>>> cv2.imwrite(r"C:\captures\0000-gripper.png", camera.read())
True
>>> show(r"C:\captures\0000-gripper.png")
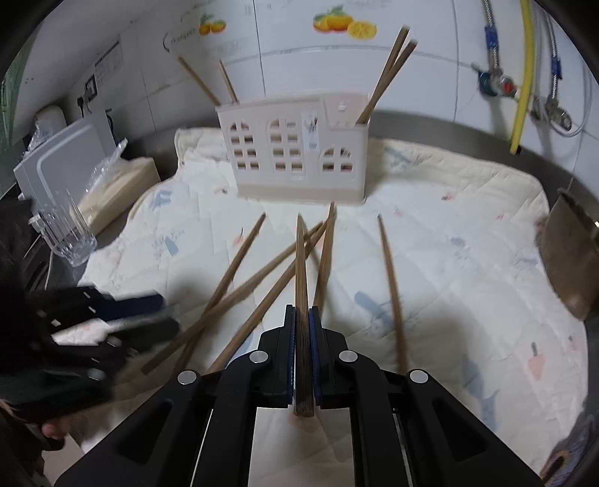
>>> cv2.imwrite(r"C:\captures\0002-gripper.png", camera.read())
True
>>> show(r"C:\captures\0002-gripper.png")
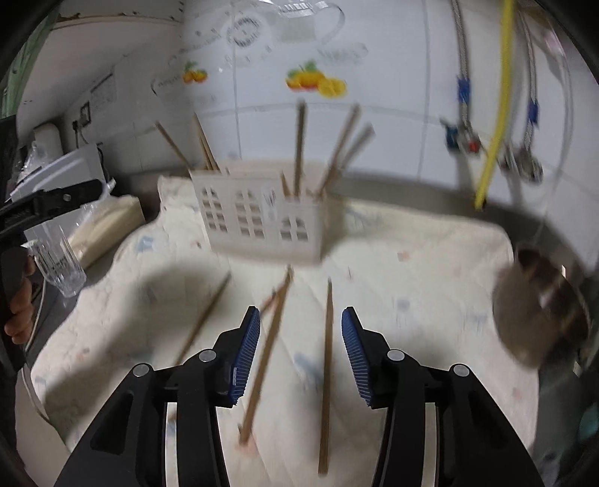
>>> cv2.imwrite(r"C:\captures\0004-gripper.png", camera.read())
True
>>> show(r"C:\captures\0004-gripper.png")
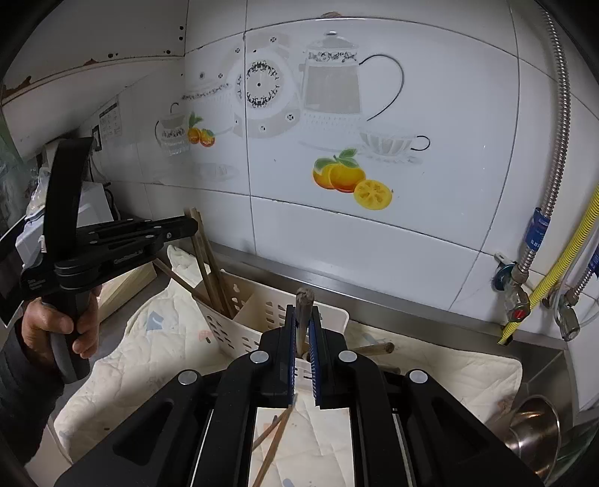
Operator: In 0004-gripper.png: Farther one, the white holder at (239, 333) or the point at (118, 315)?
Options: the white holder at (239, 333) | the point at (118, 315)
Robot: the point at (118, 315)
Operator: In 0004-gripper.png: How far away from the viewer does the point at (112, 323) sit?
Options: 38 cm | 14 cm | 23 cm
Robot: 38 cm
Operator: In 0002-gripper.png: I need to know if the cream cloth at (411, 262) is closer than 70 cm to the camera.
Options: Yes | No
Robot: Yes
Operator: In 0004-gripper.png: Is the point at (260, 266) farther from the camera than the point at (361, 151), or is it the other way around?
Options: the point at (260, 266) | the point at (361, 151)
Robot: the point at (260, 266)
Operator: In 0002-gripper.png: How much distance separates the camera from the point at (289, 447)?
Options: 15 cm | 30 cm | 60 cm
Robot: 15 cm
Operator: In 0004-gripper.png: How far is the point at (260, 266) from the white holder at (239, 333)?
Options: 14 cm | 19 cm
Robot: 14 cm
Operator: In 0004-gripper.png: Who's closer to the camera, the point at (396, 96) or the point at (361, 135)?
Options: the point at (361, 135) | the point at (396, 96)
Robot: the point at (396, 96)
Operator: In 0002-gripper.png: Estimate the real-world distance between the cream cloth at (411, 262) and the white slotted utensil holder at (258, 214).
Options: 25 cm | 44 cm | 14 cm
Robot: 25 cm
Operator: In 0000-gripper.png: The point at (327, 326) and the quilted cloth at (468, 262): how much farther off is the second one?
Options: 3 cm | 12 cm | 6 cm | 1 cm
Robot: 3 cm
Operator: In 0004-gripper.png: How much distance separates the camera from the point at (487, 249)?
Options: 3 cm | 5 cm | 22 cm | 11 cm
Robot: 22 cm
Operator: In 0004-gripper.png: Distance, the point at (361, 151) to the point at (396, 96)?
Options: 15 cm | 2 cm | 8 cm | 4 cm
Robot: 8 cm
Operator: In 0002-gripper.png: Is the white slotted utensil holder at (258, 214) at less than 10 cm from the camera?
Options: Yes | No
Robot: No
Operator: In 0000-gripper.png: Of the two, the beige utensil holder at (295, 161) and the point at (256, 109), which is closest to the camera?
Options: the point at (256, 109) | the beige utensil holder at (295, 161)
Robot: the point at (256, 109)
